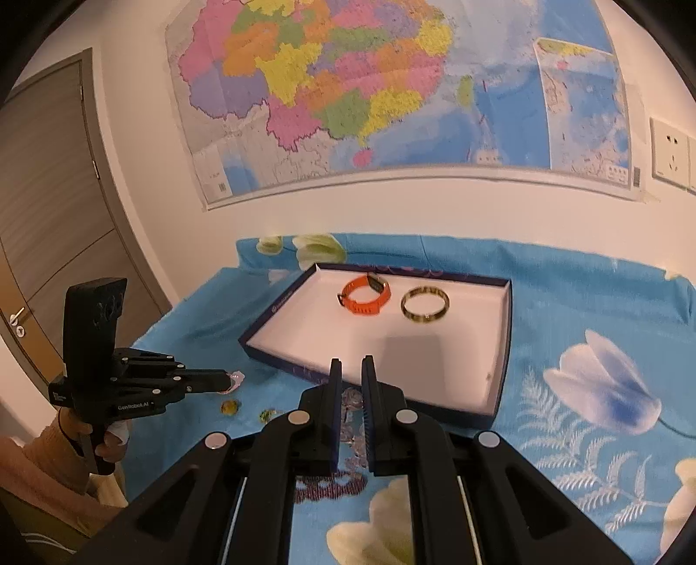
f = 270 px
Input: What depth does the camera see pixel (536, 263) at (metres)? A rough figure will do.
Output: Pixel (536, 263) sits about 0.31 m away.
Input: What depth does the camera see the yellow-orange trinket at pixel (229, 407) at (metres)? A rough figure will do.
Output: The yellow-orange trinket at pixel (229, 407) sits about 0.26 m away.
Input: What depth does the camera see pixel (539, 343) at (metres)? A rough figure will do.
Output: Pixel (539, 343) sits about 0.23 m away.
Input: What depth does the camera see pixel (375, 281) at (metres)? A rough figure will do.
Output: Pixel (375, 281) sits about 0.36 m away.
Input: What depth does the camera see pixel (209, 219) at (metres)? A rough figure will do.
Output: Pixel (209, 219) sits about 0.67 m away.
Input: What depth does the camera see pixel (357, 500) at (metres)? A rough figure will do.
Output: Pixel (357, 500) sits about 0.17 m away.
